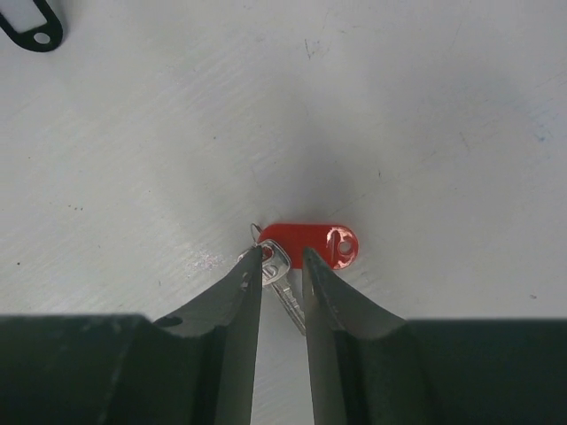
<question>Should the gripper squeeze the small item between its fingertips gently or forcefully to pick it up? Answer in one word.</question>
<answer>Gently</answer>
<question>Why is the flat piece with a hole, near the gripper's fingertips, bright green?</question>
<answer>It's red, not green.</answer>
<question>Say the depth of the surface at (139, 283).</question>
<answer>approx. 0.172 meters</answer>
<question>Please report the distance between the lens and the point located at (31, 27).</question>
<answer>approx. 0.164 meters</answer>
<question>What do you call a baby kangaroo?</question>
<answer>A joey</answer>
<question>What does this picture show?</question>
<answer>Two dark gripper fingers reach toward a small red and silver item on a pale, speckled surface, with part of a black and light grey object in the top left corner.</answer>
